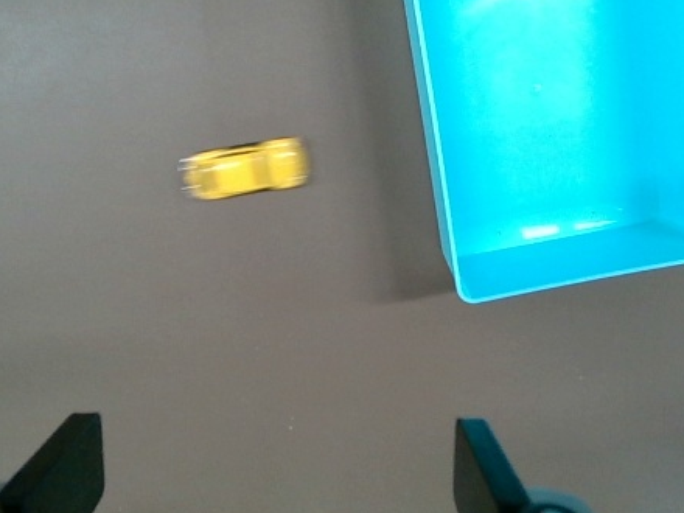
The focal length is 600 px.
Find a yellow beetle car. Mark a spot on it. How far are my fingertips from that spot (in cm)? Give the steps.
Where the fingertips would meet: at (284, 429), depth: about 16.4 cm
Yellow beetle car: at (266, 165), depth: about 57.2 cm
Ahead = object depth - fingertip depth = 57.2 - 16.4 = 40.8 cm
Right of the fingertips: about -4.4 cm
Down from the fingertips: about -10.3 cm
Distance = sqrt(ahead^2 + right^2 + down^2) = sqrt(40.8^2 + (-4.4)^2 + (-10.3)^2) = 42.3 cm
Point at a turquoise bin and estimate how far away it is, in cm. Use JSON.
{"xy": [566, 17], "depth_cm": 56.8}
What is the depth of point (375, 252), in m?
0.61
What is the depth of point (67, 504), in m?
0.13
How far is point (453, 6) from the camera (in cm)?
56.4
